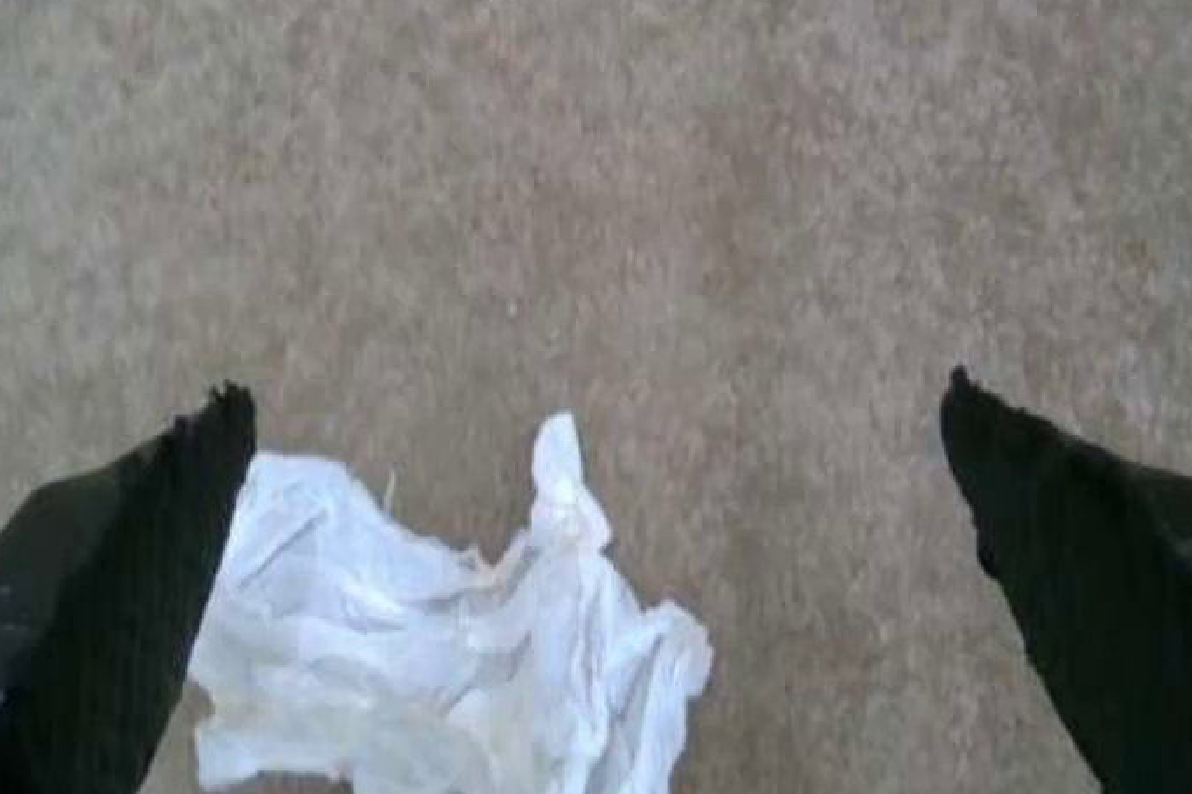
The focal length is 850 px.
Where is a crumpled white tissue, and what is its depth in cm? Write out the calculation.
Location: (466, 681)
Opposite edges: (195, 734), (709, 675)
Size in the image = √((709 - 195)² + (734 - 675)²) = 517 px
Actual size ≈ 10.5 cm
Distance from the camera = focal length × actual size / size in the image = 850 × 10.5 / 517 = 17.3 cm
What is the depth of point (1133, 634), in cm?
8.7
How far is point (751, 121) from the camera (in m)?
0.238
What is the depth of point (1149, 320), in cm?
22.5
